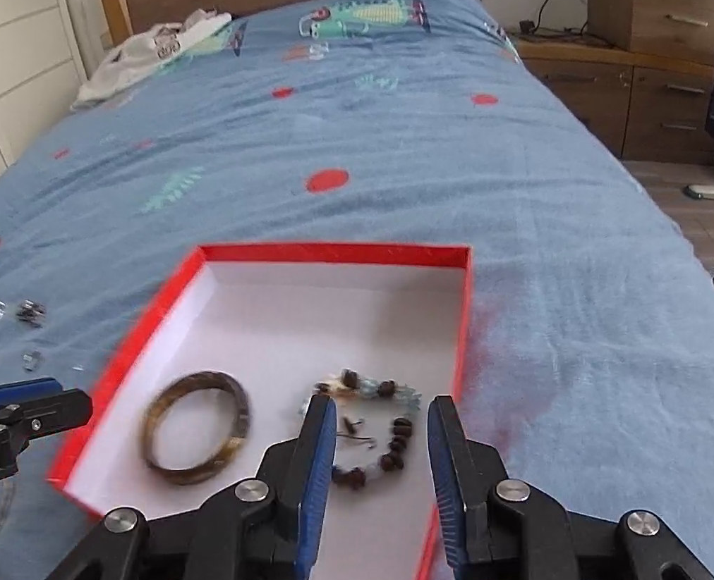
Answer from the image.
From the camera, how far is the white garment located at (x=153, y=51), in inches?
46.1 in
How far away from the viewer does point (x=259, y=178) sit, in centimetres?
46.5 cm
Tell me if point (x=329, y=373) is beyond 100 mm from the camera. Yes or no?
yes
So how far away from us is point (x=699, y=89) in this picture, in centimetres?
108.7 cm
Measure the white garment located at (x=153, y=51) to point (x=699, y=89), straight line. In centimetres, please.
192.0 cm
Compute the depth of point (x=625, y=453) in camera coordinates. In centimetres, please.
17.4 cm
